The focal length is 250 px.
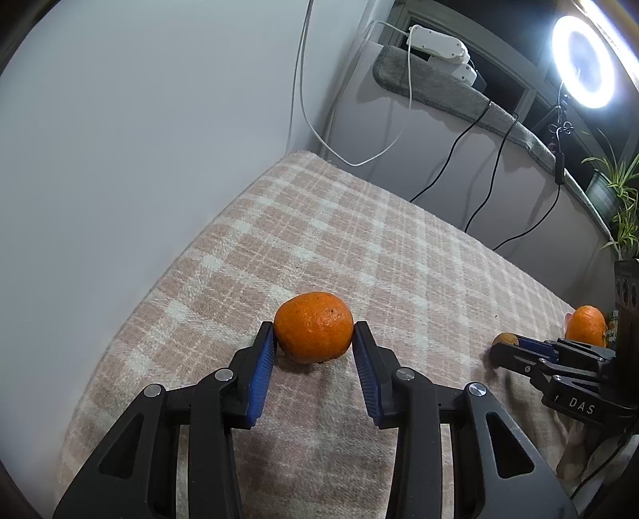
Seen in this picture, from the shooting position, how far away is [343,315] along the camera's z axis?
0.363ft

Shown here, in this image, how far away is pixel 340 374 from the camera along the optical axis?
0.12 meters

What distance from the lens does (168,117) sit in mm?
83

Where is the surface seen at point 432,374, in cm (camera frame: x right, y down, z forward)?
(7.8, 7.2, 13.6)

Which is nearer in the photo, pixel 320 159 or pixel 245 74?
pixel 245 74

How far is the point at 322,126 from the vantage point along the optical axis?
1.297 feet

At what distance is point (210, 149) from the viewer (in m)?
0.13

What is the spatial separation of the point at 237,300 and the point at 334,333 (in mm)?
65

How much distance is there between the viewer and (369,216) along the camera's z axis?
0.764 ft

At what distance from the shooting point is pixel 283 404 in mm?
106

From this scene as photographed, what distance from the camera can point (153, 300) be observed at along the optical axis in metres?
0.12

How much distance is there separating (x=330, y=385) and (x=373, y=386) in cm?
5.0

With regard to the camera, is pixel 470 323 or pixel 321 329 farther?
pixel 470 323

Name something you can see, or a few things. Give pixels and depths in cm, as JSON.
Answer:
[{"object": "pink checked cloth", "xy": [358, 238], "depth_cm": 20.6}, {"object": "orange mandarin", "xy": [314, 326], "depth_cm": 10.1}]

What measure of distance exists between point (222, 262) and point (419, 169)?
41.3cm

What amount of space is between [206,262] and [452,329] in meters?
0.19

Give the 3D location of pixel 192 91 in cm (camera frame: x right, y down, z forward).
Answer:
(-6.0, -8.5, 8.7)

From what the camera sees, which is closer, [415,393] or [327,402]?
[415,393]
